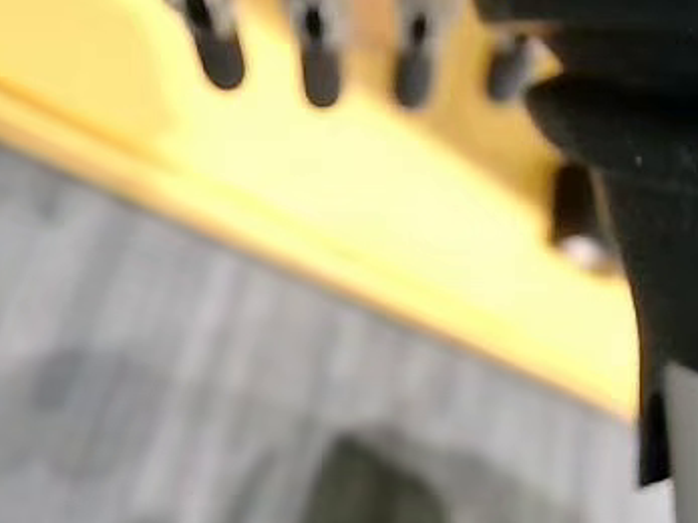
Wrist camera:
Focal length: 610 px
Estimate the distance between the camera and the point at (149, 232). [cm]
54.4
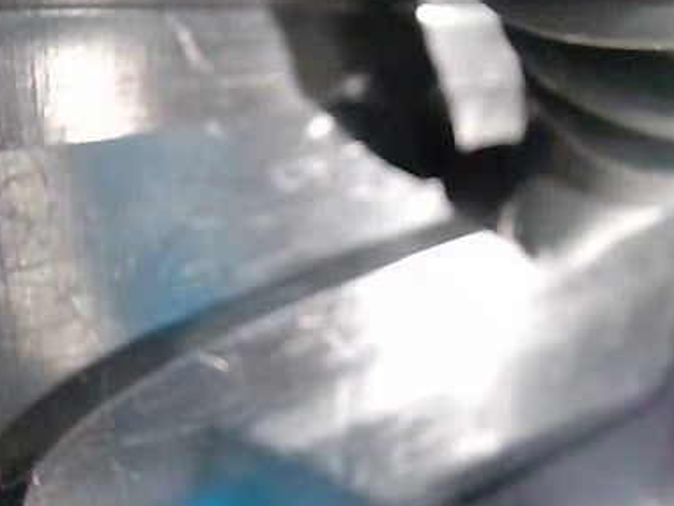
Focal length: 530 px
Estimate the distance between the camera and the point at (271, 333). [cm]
9.6
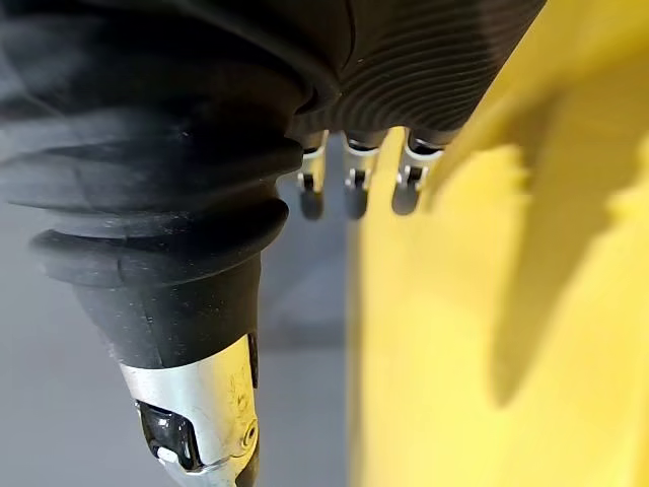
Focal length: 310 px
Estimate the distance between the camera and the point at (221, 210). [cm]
6.2
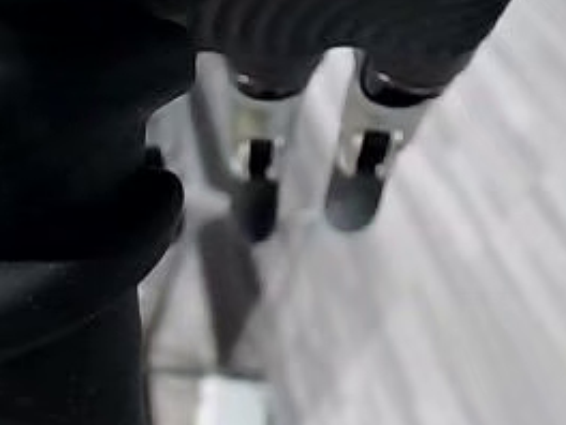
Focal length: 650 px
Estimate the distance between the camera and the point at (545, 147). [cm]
88.6
